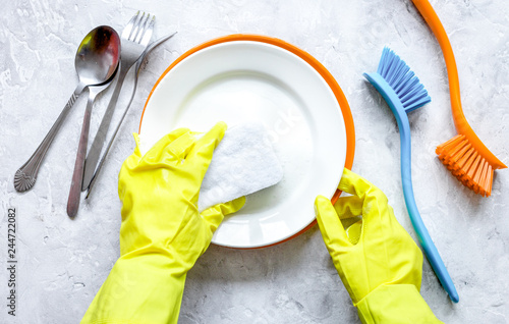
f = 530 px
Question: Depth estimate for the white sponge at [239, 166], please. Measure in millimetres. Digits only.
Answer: 544

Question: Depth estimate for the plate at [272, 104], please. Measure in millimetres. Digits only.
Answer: 578

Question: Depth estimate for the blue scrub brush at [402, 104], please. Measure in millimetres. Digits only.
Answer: 589

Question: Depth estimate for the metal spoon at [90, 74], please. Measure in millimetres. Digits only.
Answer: 597

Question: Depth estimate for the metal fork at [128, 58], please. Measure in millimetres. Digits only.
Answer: 589

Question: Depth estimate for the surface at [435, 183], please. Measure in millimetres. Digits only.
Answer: 604

